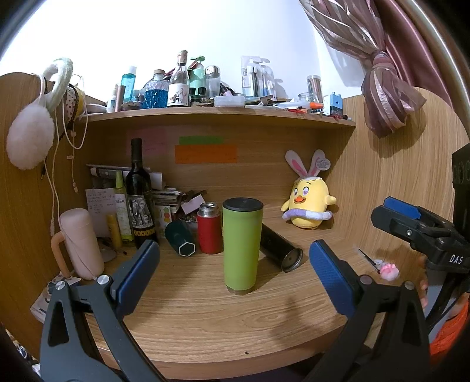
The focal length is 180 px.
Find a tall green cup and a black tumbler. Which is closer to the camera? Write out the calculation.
Tall green cup: pixel (241, 246), depth ≈ 27.6 cm
Black tumbler: pixel (280, 247), depth ≈ 38.1 cm
Depths: 27.6 < 38.1
Answer: tall green cup
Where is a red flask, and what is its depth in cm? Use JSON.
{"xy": [209, 229], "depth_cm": 42.8}
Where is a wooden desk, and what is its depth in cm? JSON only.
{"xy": [206, 317], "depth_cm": 24.6}
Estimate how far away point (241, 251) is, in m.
0.279
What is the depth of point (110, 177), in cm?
41.3
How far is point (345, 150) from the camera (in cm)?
48.7
